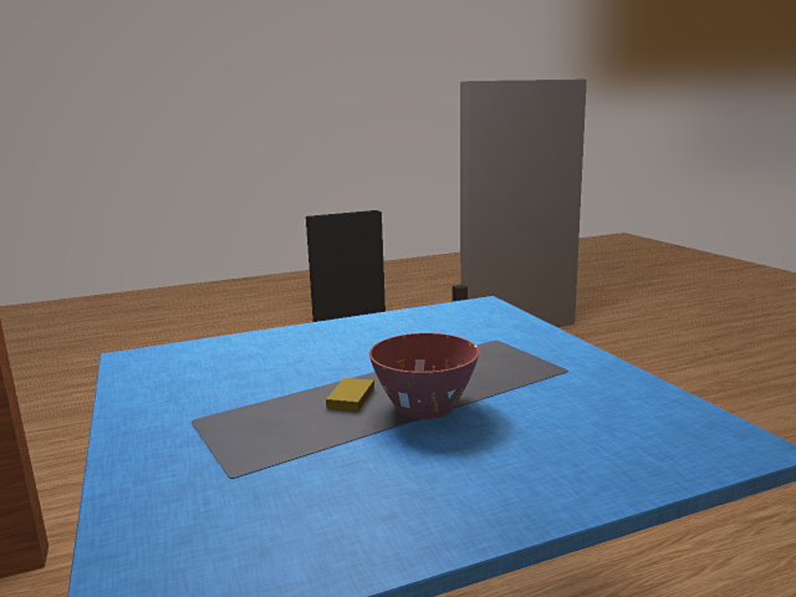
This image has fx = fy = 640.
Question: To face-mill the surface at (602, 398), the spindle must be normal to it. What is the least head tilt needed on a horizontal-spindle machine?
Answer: 90 deg.

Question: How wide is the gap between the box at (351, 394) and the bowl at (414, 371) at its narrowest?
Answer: 1.7 inches.

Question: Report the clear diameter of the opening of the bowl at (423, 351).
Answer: 7.3 inches.

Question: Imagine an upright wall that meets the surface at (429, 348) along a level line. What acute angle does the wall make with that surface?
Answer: 20 deg.

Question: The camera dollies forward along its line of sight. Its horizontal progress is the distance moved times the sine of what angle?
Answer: 74 deg.

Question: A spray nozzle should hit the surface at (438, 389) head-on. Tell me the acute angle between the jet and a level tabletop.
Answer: 22 deg.

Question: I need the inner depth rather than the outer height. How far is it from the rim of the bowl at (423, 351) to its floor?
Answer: 4.0 inches.

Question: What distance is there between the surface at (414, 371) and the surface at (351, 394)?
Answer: 5.1 inches.

